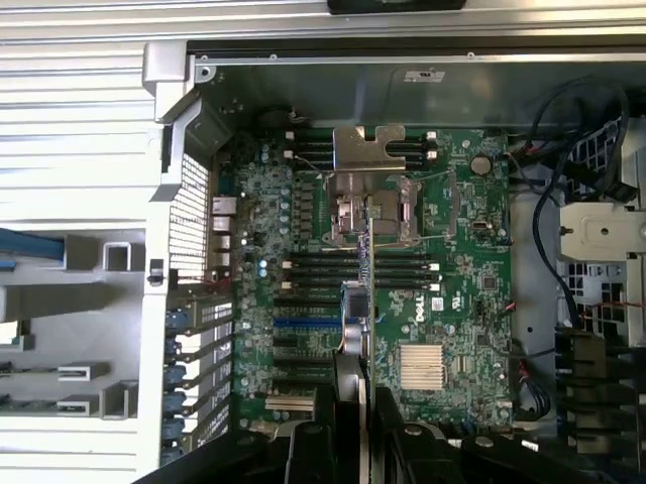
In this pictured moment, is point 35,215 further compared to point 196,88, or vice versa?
point 35,215

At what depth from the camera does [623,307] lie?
1.028 feet

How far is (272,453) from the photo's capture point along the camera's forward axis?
0.099 metres

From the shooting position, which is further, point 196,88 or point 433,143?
point 433,143

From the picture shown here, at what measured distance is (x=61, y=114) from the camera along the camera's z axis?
47.8 cm

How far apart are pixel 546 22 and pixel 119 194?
0.521 meters

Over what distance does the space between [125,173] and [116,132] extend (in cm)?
5.3

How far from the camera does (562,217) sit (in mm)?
320

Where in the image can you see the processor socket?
(367, 212)

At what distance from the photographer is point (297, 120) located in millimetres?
408

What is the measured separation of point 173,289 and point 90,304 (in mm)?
201

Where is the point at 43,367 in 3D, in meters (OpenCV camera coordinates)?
(-0.313, 0.136, 0.442)

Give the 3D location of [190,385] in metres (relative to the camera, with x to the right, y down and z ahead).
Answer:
(-0.102, 0.108, 0.306)

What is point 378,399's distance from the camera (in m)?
0.128

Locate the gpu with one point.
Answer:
(362,339)

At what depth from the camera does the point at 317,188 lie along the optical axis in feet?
1.382

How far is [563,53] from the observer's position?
0.268m

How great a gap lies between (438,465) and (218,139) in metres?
0.339

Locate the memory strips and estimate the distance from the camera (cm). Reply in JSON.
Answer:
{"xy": [314, 263], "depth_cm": 41.3}

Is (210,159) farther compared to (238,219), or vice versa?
(238,219)
